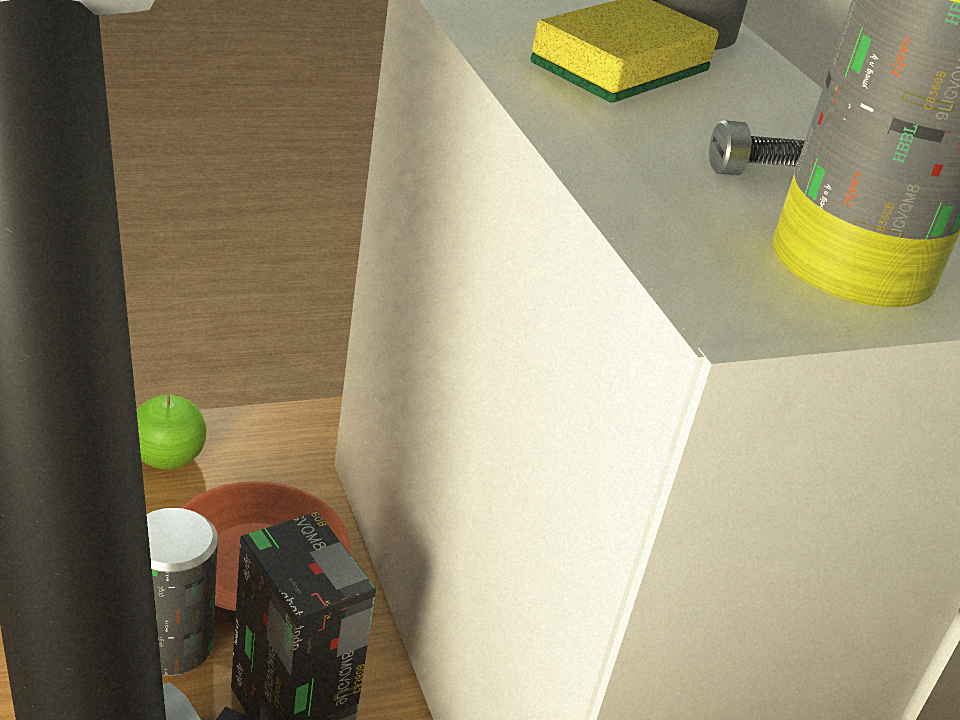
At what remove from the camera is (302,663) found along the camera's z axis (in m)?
0.872

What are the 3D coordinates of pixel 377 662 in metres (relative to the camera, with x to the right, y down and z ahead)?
(-0.083, 0.244, 1.029)

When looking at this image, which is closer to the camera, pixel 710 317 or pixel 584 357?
pixel 710 317

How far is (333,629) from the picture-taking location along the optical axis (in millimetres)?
870

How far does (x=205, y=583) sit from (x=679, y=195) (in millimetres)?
469

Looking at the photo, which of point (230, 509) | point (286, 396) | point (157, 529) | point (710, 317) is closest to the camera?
point (710, 317)

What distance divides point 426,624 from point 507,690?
16.2 centimetres

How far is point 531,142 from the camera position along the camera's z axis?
2.403 feet

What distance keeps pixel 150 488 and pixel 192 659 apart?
217 mm

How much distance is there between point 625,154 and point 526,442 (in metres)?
0.181

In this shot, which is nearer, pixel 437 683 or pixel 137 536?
pixel 137 536

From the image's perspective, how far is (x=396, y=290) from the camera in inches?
38.95

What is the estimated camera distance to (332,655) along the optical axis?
2.911 ft

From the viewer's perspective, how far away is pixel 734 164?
72.1 centimetres

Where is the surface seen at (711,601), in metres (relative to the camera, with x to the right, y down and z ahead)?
(0.125, 0.131, 0.690)

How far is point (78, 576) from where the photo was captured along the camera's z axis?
63.4 cm

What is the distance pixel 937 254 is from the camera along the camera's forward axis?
24.92 inches

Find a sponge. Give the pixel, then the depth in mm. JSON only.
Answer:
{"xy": [623, 47], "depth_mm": 796}
